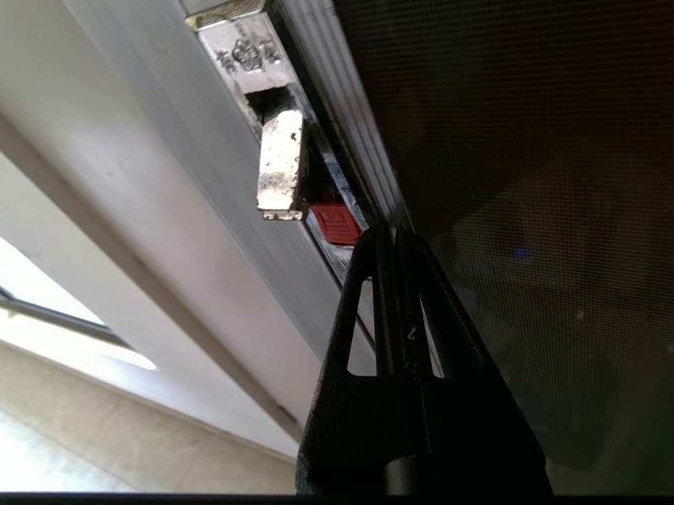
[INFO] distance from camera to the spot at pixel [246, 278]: 73.1 centimeters
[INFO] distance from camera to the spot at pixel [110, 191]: 69.8 centimeters
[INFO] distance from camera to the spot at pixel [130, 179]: 64.7 centimeters
